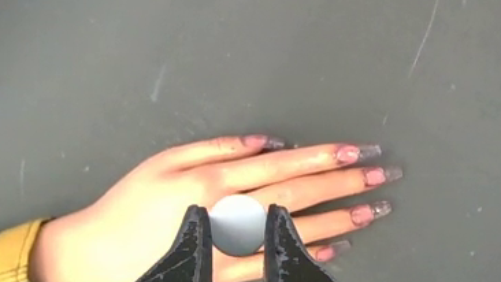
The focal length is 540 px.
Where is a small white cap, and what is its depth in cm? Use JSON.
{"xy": [237, 223], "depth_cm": 13.3}
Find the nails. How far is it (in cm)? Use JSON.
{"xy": [345, 152], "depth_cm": 28.6}
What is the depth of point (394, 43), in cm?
32.2
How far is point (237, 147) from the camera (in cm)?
31.4
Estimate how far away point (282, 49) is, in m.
0.340
